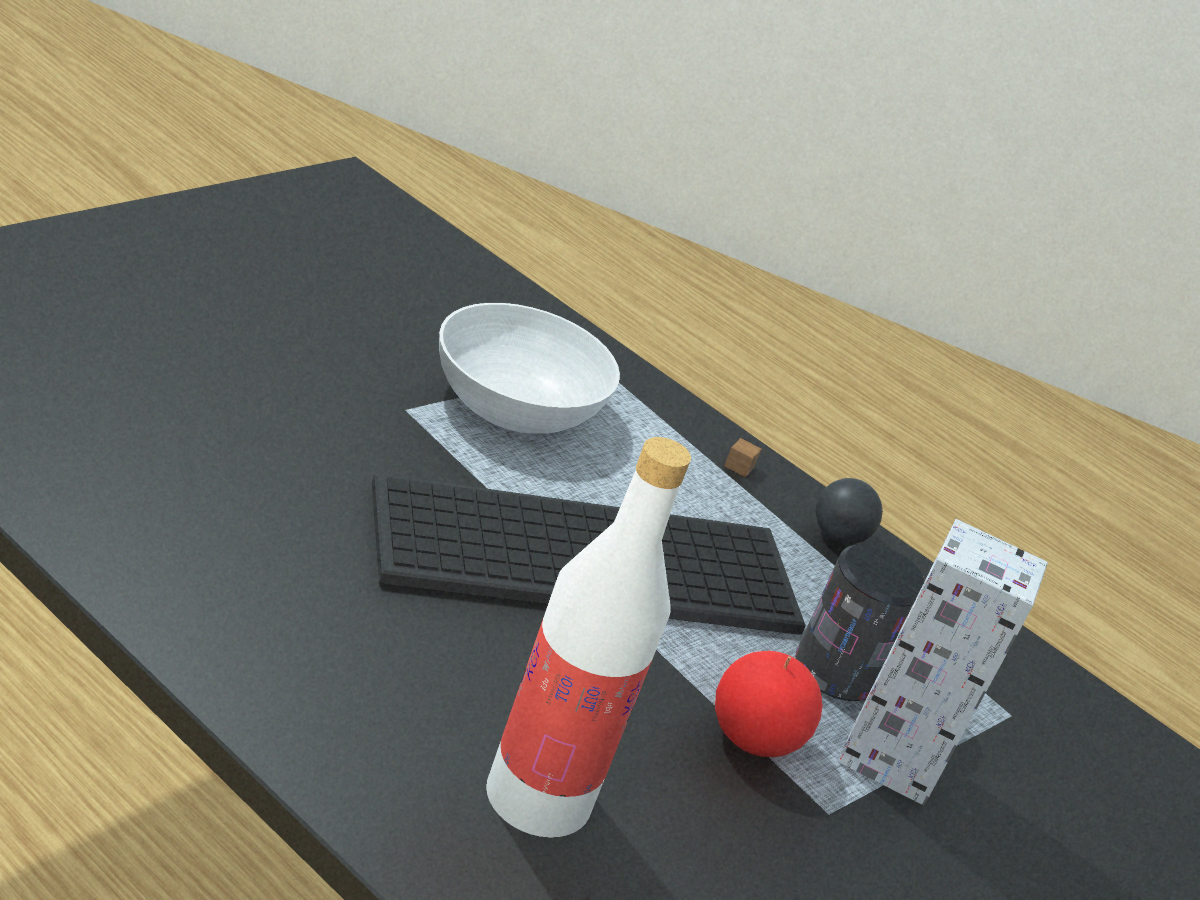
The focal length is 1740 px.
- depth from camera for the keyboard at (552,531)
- 145 centimeters
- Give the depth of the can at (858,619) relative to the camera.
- 135 centimeters
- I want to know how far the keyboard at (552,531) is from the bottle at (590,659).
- 35 centimeters
